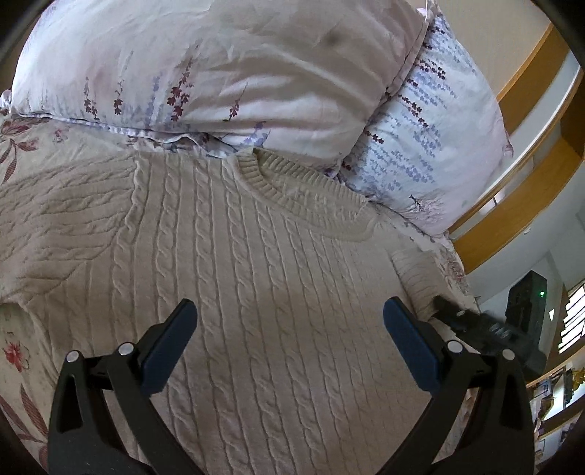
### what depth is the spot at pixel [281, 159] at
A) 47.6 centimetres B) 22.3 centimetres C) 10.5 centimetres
B

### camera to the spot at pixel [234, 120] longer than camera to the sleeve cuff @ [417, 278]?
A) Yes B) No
B

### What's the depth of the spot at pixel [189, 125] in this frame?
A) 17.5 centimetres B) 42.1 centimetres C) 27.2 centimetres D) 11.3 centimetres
A

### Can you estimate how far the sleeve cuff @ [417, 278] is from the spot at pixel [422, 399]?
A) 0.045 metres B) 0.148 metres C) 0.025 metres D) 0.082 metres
B

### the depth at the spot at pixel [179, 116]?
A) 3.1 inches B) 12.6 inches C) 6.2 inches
C

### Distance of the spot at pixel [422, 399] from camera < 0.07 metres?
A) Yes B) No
B

